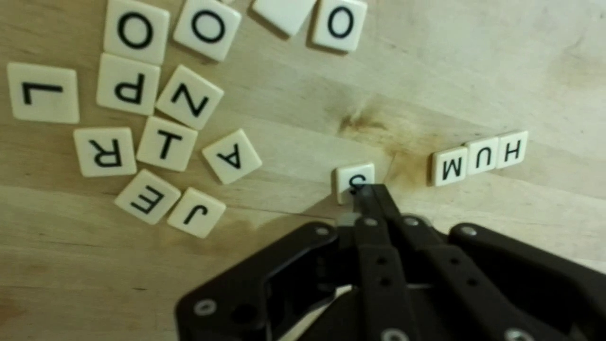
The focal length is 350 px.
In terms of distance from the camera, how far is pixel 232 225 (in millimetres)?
161

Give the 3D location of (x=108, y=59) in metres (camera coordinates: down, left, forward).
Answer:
(-0.038, 0.066, 0.117)

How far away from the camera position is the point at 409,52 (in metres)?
0.151

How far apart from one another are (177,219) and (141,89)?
0.055 meters

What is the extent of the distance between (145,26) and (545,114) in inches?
7.78

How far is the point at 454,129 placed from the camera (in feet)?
0.574

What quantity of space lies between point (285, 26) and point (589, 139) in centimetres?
19.4

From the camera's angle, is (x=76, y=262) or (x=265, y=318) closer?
(x=265, y=318)

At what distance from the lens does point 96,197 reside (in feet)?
0.454

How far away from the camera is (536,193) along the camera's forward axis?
0.695ft

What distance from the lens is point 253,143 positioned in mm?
148

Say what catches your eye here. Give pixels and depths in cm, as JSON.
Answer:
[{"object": "block", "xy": [232, 156], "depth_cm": 14.3}, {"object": "loose blocks", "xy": [163, 147], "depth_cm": 13.3}]

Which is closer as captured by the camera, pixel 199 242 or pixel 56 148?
pixel 56 148

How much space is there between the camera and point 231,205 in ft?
0.514

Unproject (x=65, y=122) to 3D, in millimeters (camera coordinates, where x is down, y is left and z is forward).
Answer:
(-17, 84, 121)

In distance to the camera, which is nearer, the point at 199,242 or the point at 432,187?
the point at 199,242

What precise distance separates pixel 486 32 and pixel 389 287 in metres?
0.133

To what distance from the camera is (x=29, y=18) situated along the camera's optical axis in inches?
4.34
